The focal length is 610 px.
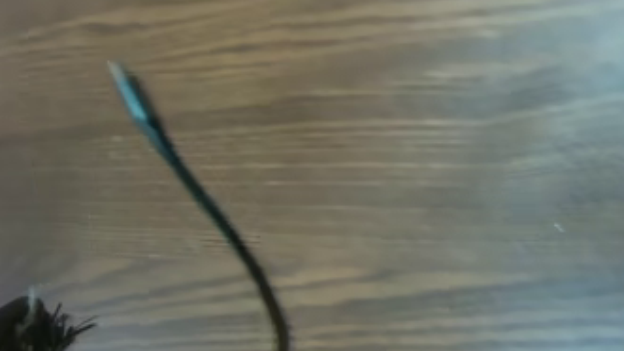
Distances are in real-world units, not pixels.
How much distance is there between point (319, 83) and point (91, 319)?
0.832 ft

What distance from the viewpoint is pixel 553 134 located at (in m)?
0.255

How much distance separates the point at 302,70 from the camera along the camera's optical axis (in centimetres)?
32.6

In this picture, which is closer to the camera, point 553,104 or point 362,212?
point 553,104

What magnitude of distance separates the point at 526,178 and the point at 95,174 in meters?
0.295

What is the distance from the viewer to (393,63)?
294 mm

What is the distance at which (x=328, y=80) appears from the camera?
0.318 metres

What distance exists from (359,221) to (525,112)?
0.103m

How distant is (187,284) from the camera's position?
39.6 cm

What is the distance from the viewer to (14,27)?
0.470 metres

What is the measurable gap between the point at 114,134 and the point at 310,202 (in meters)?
0.160

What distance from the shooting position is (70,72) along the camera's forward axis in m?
0.437

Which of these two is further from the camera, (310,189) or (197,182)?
(197,182)

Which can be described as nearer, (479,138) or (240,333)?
(479,138)

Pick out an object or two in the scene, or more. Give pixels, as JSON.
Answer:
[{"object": "single cable", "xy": [215, 223]}]

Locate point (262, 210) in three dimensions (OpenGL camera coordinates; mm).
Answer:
(-26, -19, -354)

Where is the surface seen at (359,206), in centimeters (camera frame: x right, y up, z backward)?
(2.5, -1.5, -31.7)

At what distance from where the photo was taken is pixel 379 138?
0.305 m
